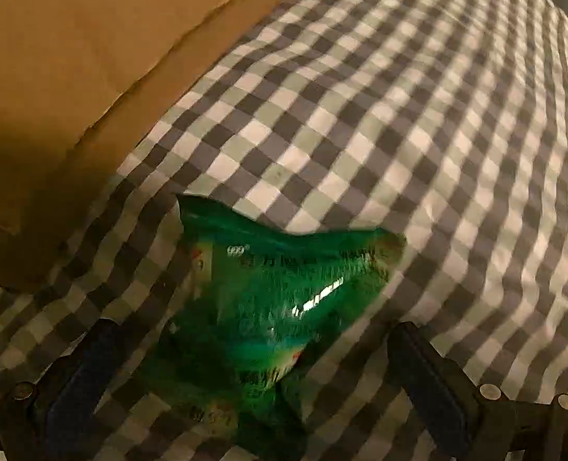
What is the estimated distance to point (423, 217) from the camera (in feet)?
0.372

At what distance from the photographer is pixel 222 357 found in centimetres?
9.1

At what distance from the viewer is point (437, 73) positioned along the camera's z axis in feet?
0.418

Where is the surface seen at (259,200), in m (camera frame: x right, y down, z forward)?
(-0.009, -0.011, 0.115)

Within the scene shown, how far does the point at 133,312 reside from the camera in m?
0.107

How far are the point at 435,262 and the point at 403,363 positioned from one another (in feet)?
0.126

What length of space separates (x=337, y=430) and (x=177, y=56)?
15.1 centimetres

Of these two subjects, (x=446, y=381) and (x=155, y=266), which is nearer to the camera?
(x=446, y=381)

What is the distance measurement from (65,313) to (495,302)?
0.169m

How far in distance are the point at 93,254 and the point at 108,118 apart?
5.4 centimetres

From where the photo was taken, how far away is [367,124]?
0.122 metres

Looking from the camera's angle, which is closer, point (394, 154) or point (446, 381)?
point (446, 381)

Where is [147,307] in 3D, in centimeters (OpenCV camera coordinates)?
(-4.9, 2.8, 10.7)

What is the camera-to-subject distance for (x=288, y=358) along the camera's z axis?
92 millimetres

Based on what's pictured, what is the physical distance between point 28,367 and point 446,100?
214mm

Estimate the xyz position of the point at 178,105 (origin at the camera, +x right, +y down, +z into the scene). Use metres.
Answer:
(-0.045, -0.055, 0.126)

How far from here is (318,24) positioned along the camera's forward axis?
14.3cm

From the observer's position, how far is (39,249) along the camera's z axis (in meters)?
0.095

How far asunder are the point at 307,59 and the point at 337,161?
0.057 metres

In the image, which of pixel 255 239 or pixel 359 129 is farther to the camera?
pixel 359 129

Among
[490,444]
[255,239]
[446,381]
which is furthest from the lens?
[255,239]

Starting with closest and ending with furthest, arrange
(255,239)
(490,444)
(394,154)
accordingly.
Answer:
(490,444)
(255,239)
(394,154)

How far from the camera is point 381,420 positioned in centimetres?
9.6
